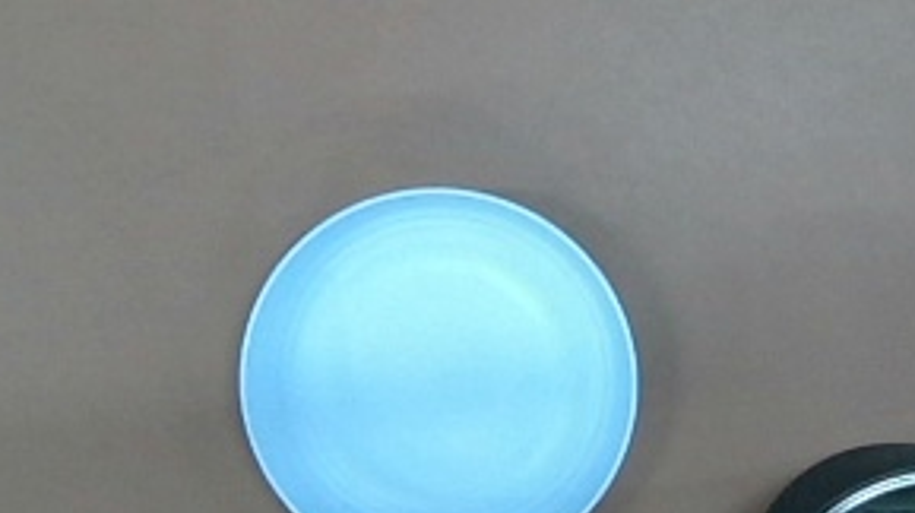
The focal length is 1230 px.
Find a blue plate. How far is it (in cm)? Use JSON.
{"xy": [435, 349], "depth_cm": 63.7}
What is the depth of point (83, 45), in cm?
62.1
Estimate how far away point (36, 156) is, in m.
0.628
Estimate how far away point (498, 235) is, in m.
0.626
